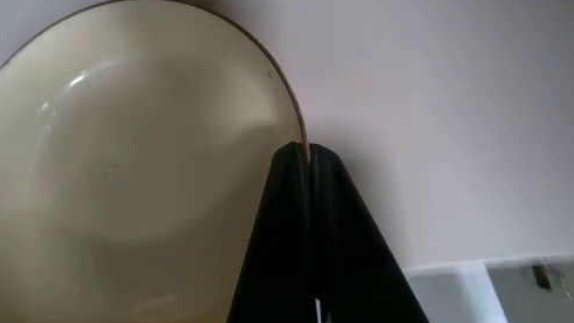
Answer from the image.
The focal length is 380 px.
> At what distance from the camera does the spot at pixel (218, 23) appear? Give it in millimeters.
The camera sees the spot at pixel (218, 23) at a depth of 144 mm.
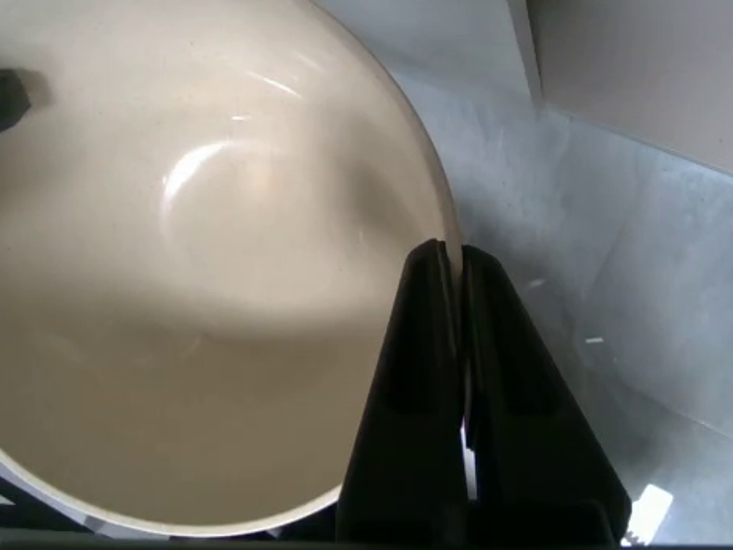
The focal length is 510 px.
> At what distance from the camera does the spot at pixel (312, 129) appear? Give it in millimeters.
The camera sees the spot at pixel (312, 129) at a depth of 175 mm.
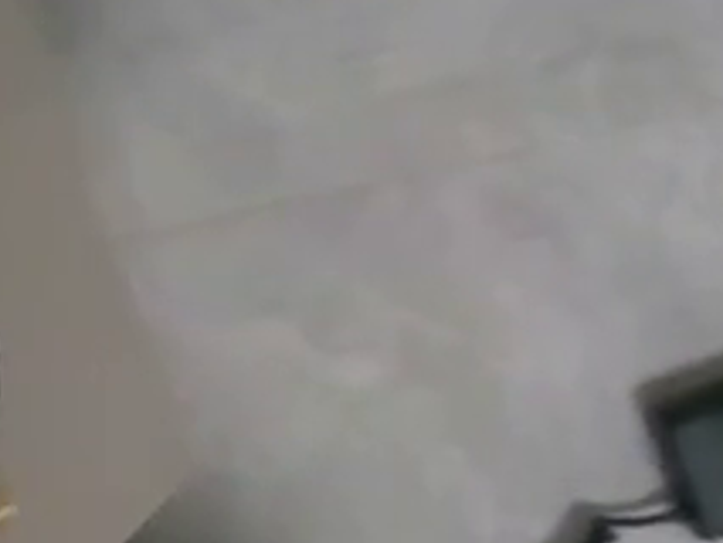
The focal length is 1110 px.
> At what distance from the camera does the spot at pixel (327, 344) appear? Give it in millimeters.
The camera sees the spot at pixel (327, 344) at a depth of 767 mm.
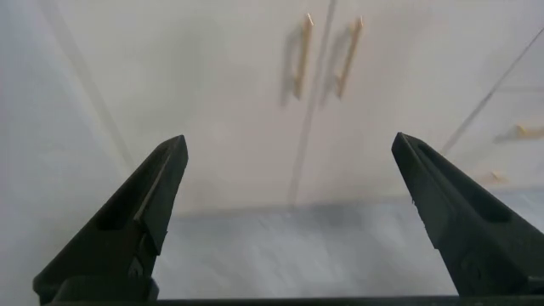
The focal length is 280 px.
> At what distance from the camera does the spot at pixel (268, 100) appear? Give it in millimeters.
The camera sees the spot at pixel (268, 100) at a depth of 523 mm.
